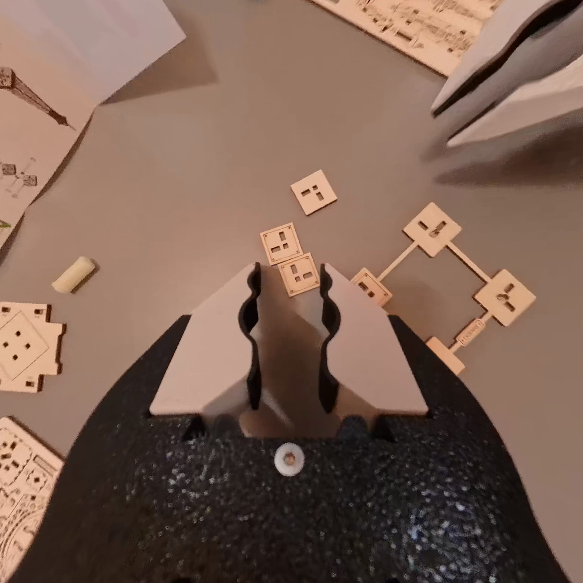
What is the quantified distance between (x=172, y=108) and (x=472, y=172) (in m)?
0.205

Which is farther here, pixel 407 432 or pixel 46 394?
pixel 46 394

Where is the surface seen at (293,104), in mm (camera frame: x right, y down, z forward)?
(1, -127, 166)

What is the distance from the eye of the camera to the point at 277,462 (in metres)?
0.050

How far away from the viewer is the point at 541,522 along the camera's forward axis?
0.141m

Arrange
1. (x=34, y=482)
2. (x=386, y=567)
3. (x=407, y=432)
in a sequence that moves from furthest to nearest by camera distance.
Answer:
1. (x=34, y=482)
2. (x=407, y=432)
3. (x=386, y=567)

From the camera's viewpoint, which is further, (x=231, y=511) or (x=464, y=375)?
(x=464, y=375)

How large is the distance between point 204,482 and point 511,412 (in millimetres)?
182

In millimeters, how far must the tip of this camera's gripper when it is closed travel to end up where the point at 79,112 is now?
179

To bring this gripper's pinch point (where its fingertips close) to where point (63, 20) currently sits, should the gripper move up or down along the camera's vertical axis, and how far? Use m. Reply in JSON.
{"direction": "up", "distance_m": 0.131}

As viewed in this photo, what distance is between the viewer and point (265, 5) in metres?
0.171

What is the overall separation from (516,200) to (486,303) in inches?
2.70

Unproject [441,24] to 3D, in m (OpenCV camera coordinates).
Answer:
(0.099, -0.177, 0.162)

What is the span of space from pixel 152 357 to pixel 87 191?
6.32 inches

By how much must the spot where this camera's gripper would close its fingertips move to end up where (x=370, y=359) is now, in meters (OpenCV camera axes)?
(0.025, 0.036, -0.076)

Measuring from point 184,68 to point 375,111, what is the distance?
0.136 meters

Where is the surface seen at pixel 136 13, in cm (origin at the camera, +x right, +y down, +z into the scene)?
(-8.2, -14.8, 13.0)

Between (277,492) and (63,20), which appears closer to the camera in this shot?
(277,492)

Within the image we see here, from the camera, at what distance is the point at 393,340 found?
3.30 inches

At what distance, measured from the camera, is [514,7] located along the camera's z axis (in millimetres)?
91

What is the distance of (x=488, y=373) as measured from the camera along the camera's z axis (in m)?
0.148

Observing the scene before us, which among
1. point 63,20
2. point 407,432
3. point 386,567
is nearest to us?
point 386,567

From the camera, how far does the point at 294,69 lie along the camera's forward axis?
167 mm

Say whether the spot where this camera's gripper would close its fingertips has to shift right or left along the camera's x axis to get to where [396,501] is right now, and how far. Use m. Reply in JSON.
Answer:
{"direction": "right", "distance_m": 0.019}

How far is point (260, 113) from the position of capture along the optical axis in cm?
16.7

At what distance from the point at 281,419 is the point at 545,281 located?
18.4 centimetres

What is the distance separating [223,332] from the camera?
0.284 ft
